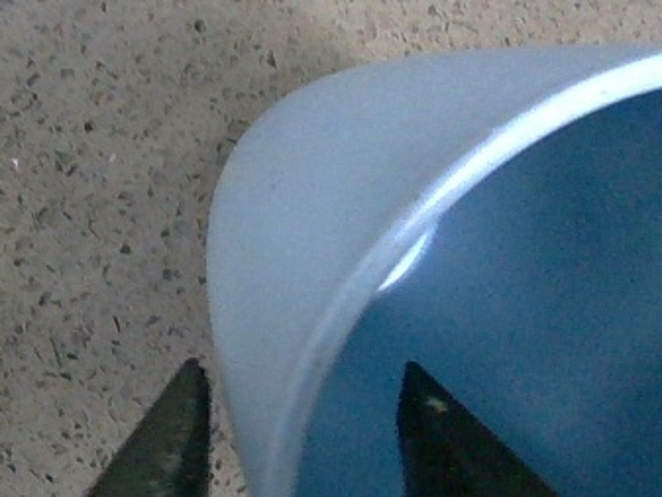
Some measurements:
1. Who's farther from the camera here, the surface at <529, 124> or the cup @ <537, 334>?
the cup @ <537, 334>
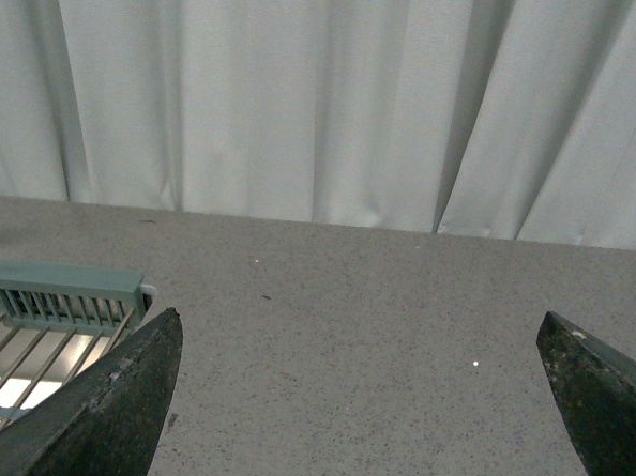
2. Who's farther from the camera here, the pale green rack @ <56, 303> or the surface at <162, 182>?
the surface at <162, 182>
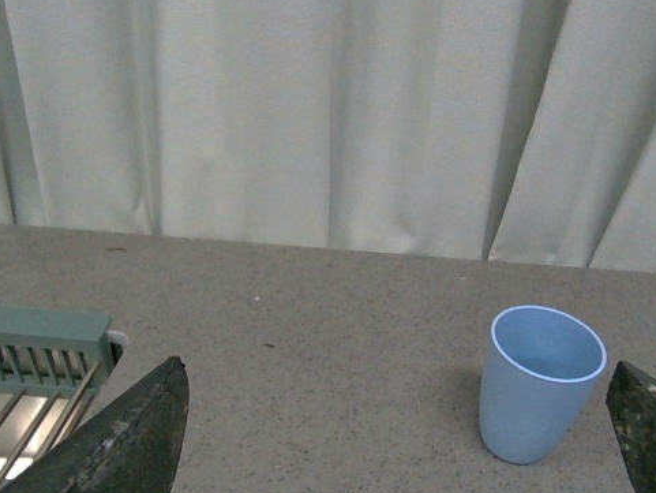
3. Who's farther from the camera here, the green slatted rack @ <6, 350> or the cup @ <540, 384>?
the green slatted rack
